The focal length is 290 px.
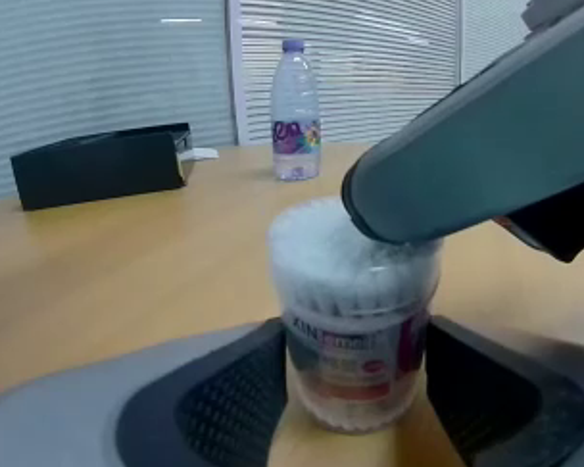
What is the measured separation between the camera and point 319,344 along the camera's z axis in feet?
0.265

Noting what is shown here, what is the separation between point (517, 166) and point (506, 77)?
0.058ft

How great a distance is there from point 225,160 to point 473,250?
20.32 inches

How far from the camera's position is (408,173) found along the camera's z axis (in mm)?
56

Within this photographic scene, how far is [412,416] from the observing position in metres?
0.106

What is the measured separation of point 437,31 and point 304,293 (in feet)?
4.760

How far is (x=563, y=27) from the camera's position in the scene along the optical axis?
30mm

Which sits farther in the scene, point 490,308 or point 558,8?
point 490,308

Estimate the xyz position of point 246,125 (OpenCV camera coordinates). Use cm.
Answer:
(-14.1, -31.2, 82.4)

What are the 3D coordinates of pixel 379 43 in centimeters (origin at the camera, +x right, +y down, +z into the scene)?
(30.9, -72.0, 90.8)

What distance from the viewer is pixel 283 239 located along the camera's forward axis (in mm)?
85

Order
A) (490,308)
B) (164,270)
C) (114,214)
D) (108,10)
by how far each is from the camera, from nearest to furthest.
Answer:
(490,308) → (164,270) → (114,214) → (108,10)

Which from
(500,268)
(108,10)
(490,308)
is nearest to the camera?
(490,308)

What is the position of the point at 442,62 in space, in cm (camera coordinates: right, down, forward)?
(69.2, -80.2, 107.9)

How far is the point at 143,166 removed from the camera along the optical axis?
39.7cm

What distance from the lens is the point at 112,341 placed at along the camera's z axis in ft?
0.526

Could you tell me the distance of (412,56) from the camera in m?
0.994

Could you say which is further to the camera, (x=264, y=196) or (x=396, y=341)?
(x=264, y=196)

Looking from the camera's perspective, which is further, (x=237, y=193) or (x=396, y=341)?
(x=237, y=193)

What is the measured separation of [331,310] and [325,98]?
0.967 meters

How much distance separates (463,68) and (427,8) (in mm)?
406

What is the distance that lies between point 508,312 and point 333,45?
3.213 ft

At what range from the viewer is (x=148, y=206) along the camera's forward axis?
0.364 metres
